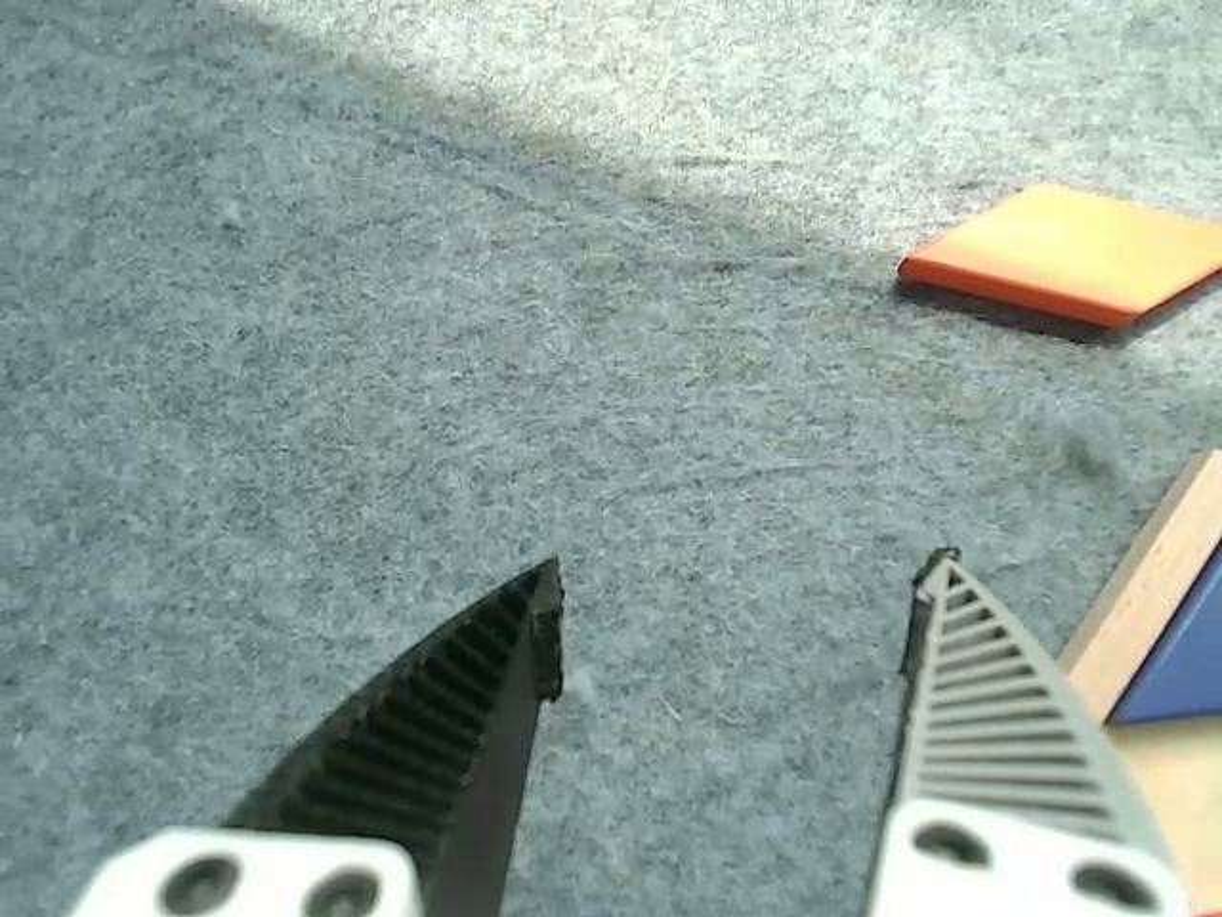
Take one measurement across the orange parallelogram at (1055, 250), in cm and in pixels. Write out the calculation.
Real size: about 5.2 cm
Edge pixels: (950, 227), (1201, 284)
Size in the image = sqrt((1201 - 950)^2 + (284 - 227)^2) = 257 px
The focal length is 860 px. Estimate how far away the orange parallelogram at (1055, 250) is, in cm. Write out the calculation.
Distance from the camera = focal length * real size / size in the image = 860 * 5.2 / 257 = 17.4 cm
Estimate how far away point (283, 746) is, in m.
0.17
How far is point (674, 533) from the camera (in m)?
0.18
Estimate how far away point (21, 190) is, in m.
0.20
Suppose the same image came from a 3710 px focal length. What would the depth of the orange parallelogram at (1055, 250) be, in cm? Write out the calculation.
Distance from the camera = focal length * real size / size in the image = 3710 * 5.2 / 257 = 75.1 cm
